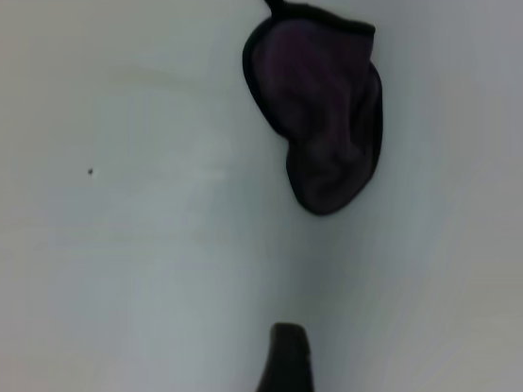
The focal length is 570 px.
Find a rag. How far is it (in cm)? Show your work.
Location: (318, 117)
Edges: (309, 5), (318, 215)
Span in the image = √((318 - 309)² + (215 - 5)²) = 210 px
True span ≈ 16.9 cm
Distance = focal length × true span / span in the image = 570 × 16.9 / 210 = 45.9 cm
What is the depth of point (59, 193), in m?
0.47
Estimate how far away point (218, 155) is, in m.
0.48
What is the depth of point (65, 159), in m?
0.47
